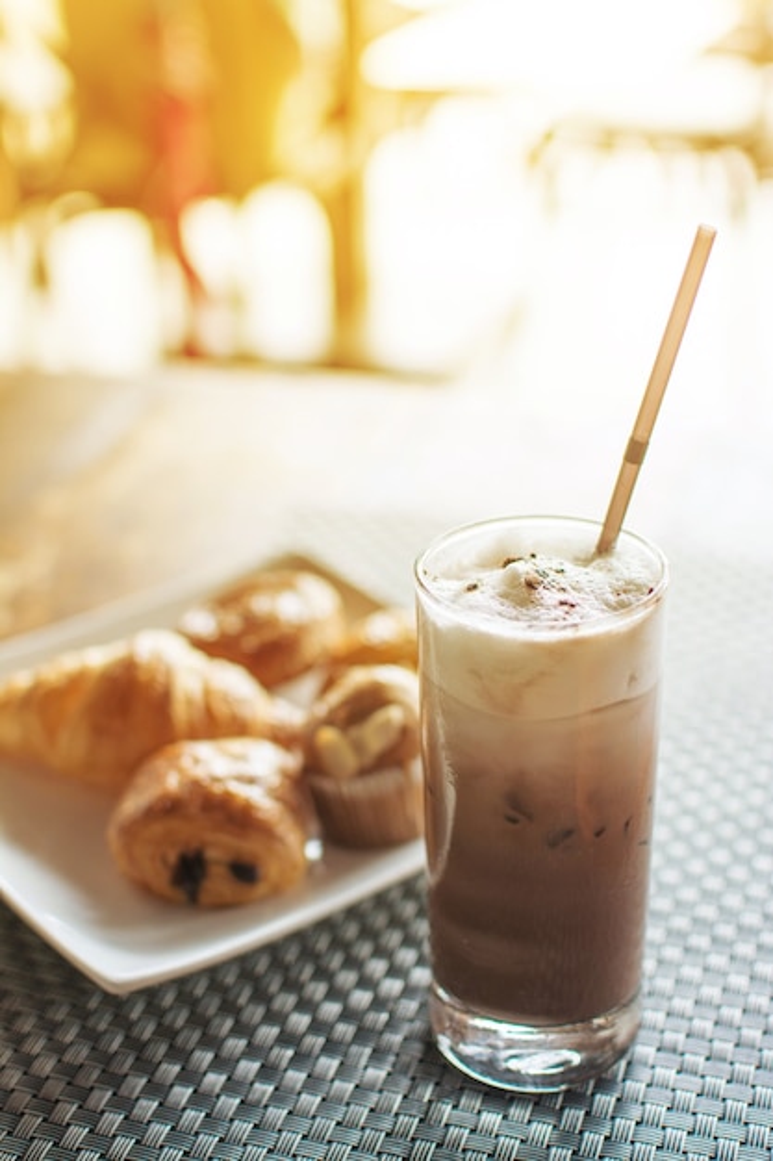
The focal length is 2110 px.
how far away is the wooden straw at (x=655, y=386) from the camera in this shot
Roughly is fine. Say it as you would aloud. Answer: Twenty-two inches
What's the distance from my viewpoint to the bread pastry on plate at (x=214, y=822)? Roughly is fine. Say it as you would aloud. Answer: Twenty-seven inches
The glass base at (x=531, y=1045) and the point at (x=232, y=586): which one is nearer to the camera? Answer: The glass base at (x=531, y=1045)
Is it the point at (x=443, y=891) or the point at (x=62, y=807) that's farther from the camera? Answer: The point at (x=62, y=807)
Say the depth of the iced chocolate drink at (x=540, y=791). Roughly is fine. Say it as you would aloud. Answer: Twenty-three inches
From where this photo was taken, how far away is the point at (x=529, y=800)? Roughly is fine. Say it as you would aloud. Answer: Twenty-three inches
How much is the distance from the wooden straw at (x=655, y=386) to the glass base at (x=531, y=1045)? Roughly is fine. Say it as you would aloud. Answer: Eight inches
